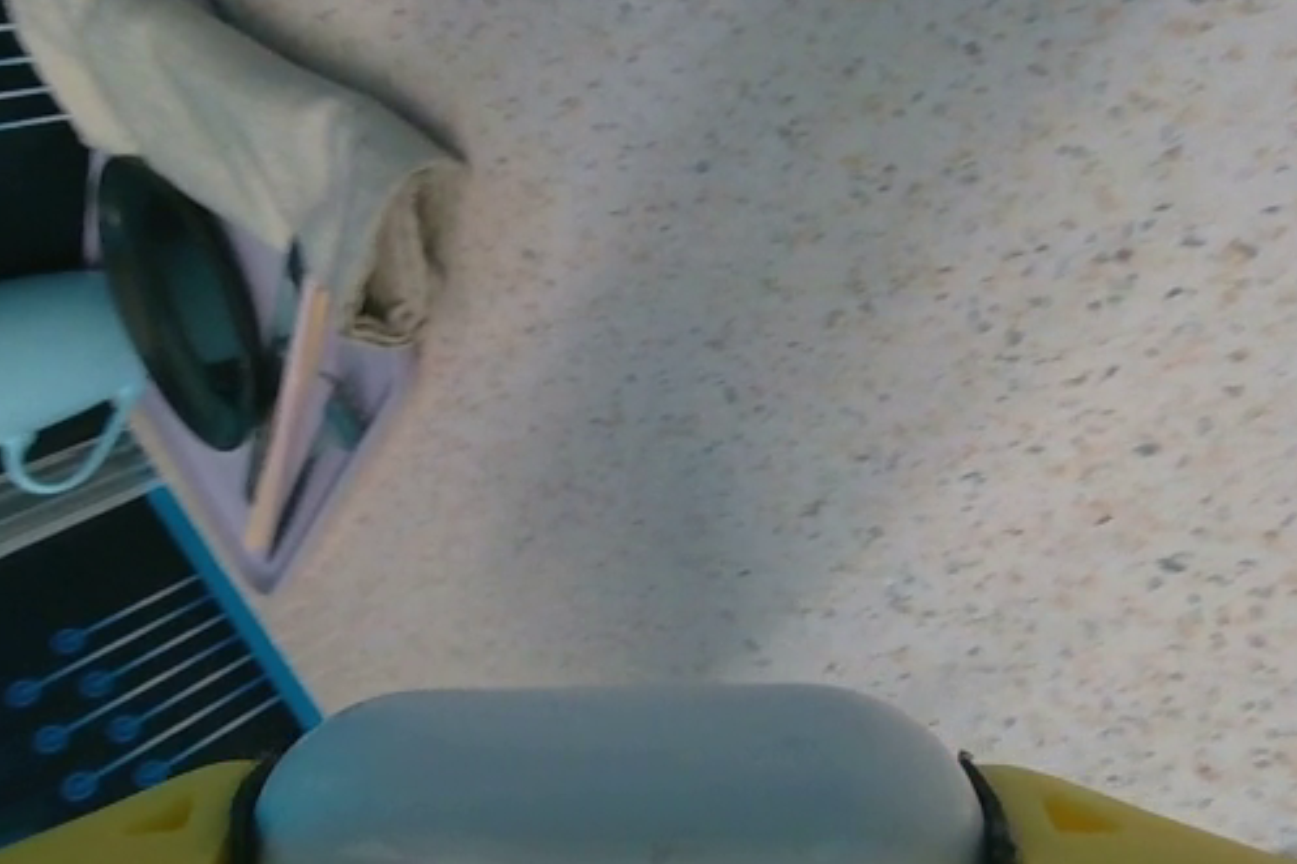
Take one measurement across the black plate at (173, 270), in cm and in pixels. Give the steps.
Actual size ≈ 14.3 cm
Opposite edges: (116, 157), (248, 435)
Size in the image = √((248 - 116)² + (435 - 157)²) = 308 px
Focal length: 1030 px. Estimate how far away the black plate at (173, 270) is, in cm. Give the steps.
Depth = focal length · actual size / size in the image = 1030 · 14.3 / 308 = 47.8 cm
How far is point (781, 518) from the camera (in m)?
0.291
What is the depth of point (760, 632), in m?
0.316
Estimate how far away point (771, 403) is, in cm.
27.7
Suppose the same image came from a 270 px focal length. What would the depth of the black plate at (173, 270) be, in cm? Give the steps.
Depth = focal length · actual size / size in the image = 270 · 14.3 / 308 = 12.5 cm
